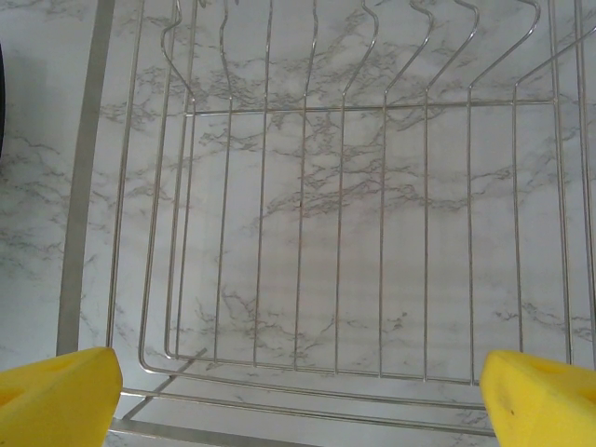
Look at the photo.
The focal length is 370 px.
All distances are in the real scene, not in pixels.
From the point at (483, 166), how far is the point at (45, 356)? No need to be exact.
Approximately 41 centimetres.
Can you see whether the point at (45, 356) or the point at (483, 166) is farther from the camera?
The point at (45, 356).
Which object, the point at (508, 355) or the point at (92, 345), has more distance to the camera?
The point at (92, 345).
distance from camera to the point at (527, 19)? No need to be exact.
Approximately 29 centimetres.
Which is further into the scene, the point at (143, 212) or the point at (296, 388)?
The point at (143, 212).
